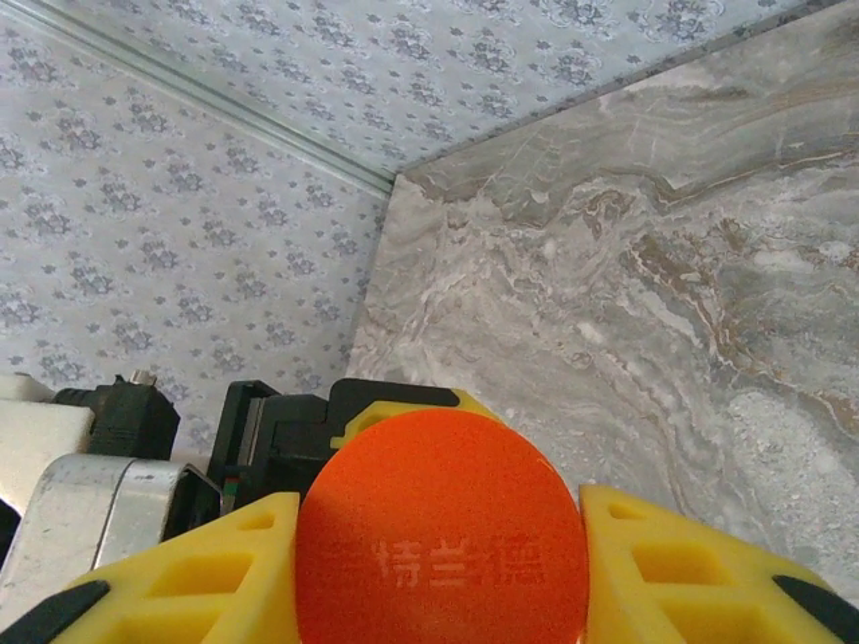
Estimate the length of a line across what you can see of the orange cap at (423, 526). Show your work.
Physical size ≈ 4.3 cm
Endpoints: (298, 526), (583, 526)
Apparent size = 583 - 298 = 285 px
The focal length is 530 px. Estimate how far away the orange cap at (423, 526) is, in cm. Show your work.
Distance from the camera = focal length × physical size / apparent size = 530 × 4.3 / 285 = 8.0 cm
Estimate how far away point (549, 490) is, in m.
0.079
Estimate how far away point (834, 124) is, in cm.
35.7
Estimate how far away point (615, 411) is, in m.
0.429
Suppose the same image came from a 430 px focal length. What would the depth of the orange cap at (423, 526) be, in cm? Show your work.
Distance from the camera = focal length × physical size / apparent size = 430 × 4.3 / 285 = 6.5 cm
